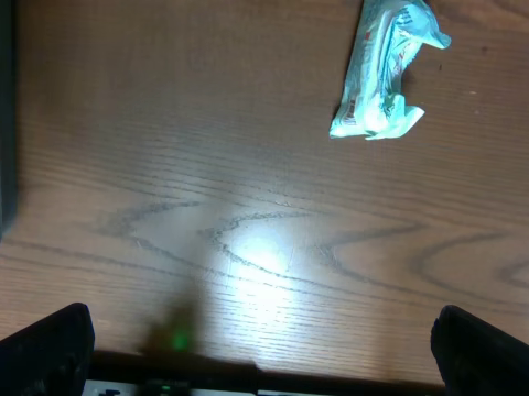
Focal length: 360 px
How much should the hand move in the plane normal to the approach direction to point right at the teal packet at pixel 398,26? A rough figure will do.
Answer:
0.10 m right, 0.07 m up
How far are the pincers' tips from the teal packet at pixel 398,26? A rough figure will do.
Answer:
roughly 0.24 m
